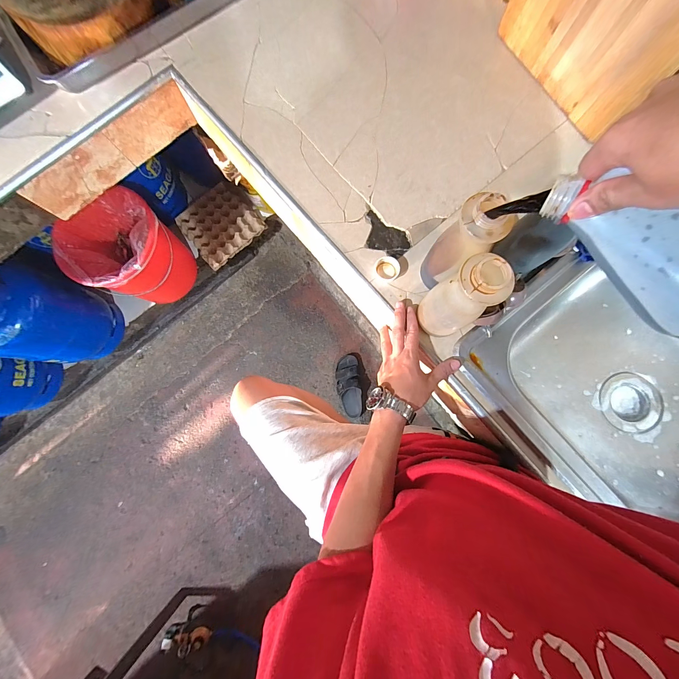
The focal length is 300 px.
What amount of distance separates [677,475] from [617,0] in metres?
0.768

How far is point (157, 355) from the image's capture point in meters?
1.379

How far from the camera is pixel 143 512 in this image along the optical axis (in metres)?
1.291

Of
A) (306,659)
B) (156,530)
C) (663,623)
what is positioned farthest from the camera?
(156,530)

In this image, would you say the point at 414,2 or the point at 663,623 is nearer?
the point at 663,623

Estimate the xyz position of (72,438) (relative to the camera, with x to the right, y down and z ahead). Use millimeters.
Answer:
(-1230, 454, 1364)

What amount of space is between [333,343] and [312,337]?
101mm

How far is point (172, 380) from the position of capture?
1369 mm

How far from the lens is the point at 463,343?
47.5 cm

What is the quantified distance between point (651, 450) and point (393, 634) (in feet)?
2.158

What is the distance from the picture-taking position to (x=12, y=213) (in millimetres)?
595

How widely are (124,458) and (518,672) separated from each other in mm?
1637

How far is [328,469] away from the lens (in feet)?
1.582

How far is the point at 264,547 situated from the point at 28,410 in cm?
114.9

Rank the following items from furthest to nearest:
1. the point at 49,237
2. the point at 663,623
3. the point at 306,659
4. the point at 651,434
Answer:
the point at 49,237 > the point at 651,434 > the point at 306,659 > the point at 663,623

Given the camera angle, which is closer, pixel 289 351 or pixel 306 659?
pixel 306 659

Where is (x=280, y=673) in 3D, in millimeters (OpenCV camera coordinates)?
(-46, 263, 234)

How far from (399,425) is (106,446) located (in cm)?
153.8

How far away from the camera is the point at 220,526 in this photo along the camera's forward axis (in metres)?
1.248

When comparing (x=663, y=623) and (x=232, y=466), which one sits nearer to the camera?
(x=663, y=623)

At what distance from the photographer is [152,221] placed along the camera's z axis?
93.9cm

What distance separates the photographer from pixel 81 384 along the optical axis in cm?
134.9

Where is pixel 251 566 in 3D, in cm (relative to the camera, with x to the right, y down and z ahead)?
(-36.9, 95.2, 124.2)
